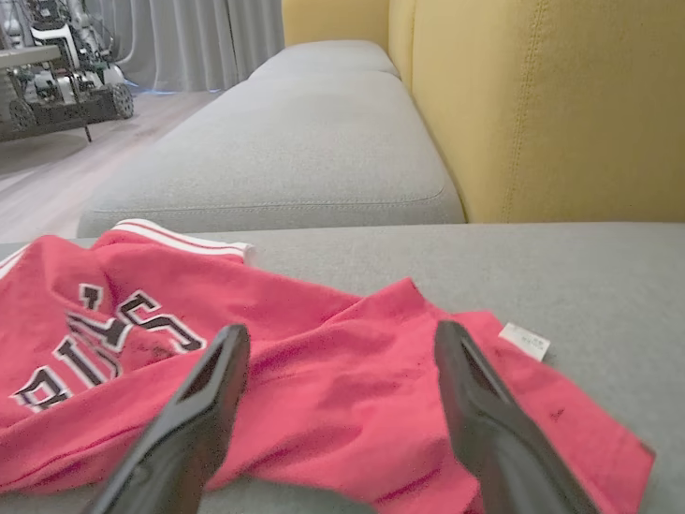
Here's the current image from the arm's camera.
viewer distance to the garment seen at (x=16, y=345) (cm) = 26.1
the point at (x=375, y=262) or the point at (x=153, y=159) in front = point at (x=375, y=262)
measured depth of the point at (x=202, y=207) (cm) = 62.7
